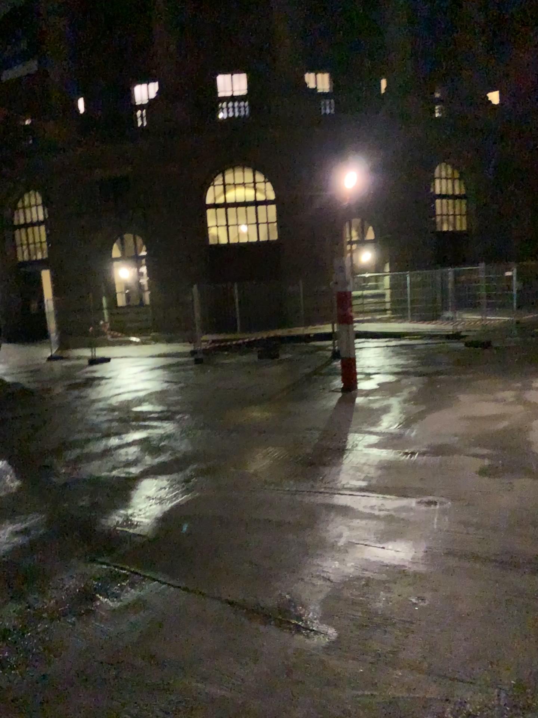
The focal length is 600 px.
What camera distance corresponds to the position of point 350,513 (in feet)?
12.8

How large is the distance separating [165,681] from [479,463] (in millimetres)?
3247

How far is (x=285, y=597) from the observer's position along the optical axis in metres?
2.83

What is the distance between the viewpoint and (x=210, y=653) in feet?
7.94

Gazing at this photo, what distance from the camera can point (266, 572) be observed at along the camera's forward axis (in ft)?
10.2

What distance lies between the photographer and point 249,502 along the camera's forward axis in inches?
166

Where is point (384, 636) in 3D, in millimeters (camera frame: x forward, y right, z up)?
(2461, 478, -1175)

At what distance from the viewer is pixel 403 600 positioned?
9.00ft

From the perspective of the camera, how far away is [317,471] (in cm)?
487

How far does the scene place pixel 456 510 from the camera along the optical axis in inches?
150

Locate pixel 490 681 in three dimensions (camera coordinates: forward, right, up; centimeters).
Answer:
(215, 80, -119)

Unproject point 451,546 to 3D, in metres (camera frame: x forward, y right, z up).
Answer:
(3.30, 1.01, -1.08)

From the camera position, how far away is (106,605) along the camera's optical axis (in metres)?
2.84

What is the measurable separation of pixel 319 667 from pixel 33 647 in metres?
1.21
